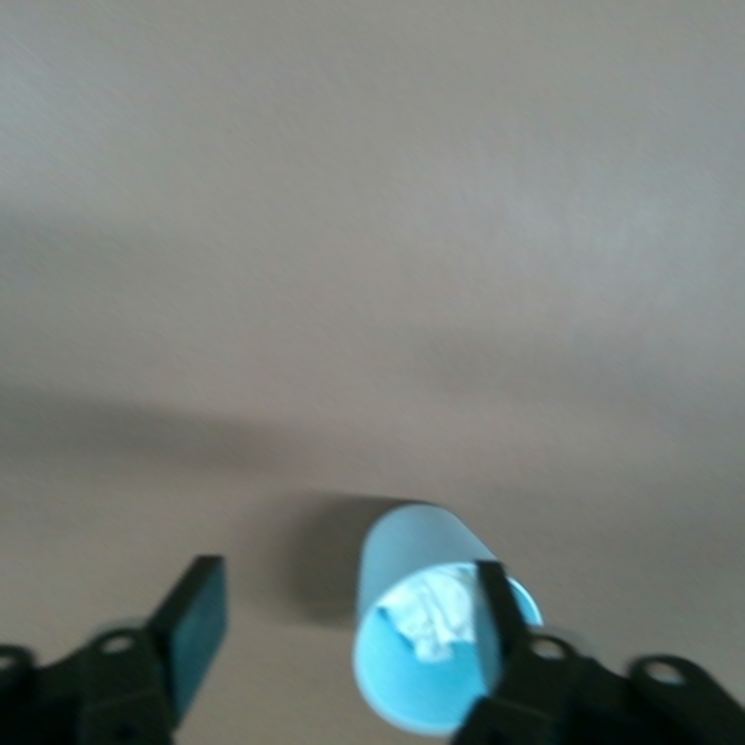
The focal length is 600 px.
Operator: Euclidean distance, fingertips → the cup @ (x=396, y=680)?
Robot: The straight-line distance between the gripper tips and the cup @ (x=396, y=680) is 3.9in.
